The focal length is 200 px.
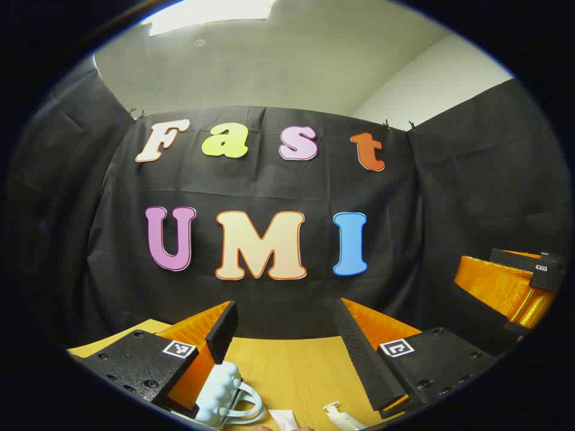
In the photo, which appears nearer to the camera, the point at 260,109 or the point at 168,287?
the point at 168,287

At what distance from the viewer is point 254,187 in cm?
79.2

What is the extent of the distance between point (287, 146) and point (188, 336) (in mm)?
916

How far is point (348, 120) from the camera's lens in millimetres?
962

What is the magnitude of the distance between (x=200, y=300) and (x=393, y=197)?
104.0 cm

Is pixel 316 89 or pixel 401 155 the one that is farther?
pixel 316 89

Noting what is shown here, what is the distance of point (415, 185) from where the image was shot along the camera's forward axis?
0.86 m

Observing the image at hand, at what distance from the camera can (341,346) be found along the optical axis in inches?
22.21

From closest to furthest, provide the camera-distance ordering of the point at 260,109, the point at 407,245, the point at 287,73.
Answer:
the point at 407,245, the point at 260,109, the point at 287,73

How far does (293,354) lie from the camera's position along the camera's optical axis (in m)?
0.53

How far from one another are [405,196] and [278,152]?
674mm

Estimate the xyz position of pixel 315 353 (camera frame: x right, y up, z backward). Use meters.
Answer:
(0.103, -0.576, -0.526)

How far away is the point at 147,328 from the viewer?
0.52 m

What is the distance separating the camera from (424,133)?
855mm

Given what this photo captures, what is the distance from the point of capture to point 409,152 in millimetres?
946

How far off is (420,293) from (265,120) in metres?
1.25

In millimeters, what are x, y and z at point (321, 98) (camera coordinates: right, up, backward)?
(451, 1785, -2096)
